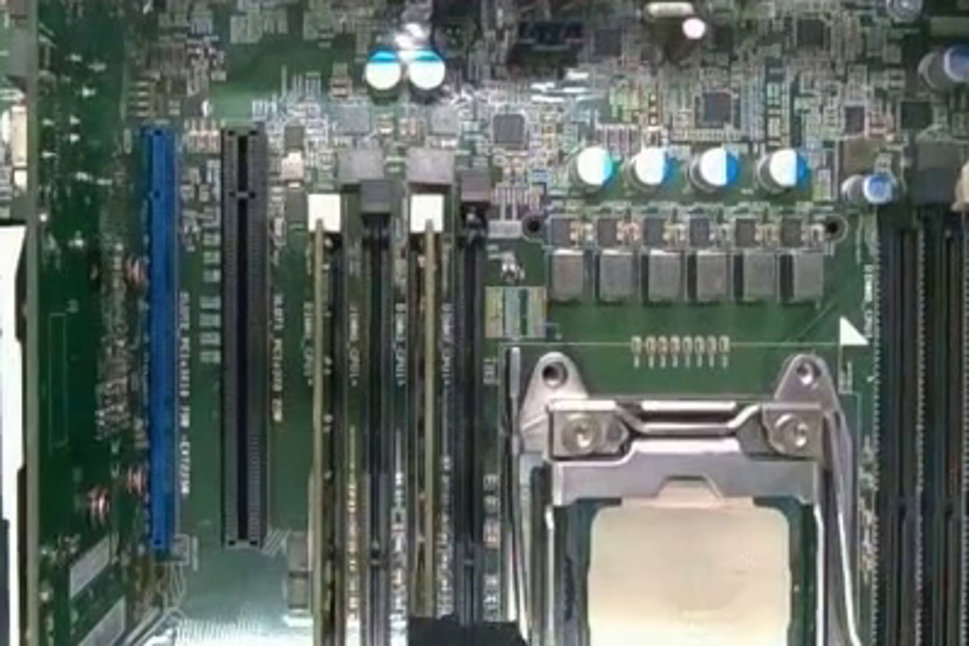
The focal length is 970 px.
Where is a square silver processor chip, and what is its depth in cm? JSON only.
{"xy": [688, 581], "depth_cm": 20.6}
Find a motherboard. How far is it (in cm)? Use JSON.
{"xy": [154, 321], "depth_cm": 20.4}
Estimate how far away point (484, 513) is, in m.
0.212
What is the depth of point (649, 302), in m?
0.212
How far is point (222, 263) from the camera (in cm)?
21.0
